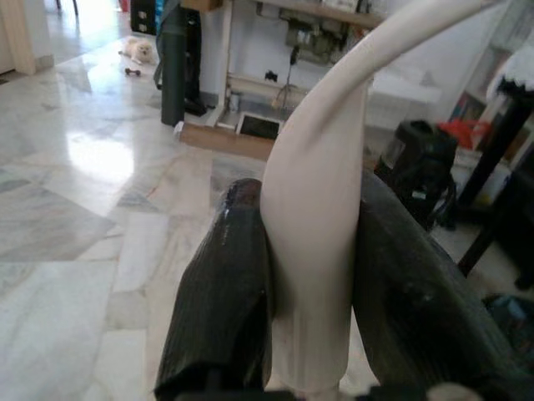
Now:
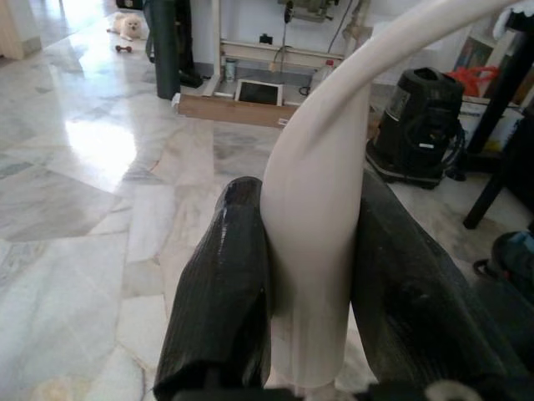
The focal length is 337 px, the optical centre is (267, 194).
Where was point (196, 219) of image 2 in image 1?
[187, 251]
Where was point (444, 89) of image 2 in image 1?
[438, 143]
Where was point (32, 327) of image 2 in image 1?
[6, 356]
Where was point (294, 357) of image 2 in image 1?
moved
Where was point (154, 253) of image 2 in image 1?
[142, 284]
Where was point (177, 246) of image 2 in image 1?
[165, 278]
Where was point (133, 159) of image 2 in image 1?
[130, 184]
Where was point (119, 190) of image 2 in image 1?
[113, 216]
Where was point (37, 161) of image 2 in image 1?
[34, 179]
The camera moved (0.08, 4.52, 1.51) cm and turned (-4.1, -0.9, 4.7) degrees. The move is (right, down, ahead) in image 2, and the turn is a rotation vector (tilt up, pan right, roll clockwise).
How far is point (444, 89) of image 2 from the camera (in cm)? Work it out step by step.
Same point in image 1: (438, 143)
Lens distortion: small
With the camera's turn undone = (438, 143) rotated by (4.1, 0.9, -4.7) degrees = (441, 103)
Disparity in y = 103 − 89 = 14 px
Pixels from centre = 103 − 194 = -91 px
Depth = (focal length × move down − pixels from centre × move ahead) ÷ disparity = (337 × 4.52 − (-91) × 1.51) ÷ 14 = (1523.24 − (-137.41)) ÷ 14 = 1660.65 ÷ 14 = 118.6 cm
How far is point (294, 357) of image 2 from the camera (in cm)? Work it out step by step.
Same point in image 1: it moved, so can't triangulate
Depth by eye ≈ 8.7 cm
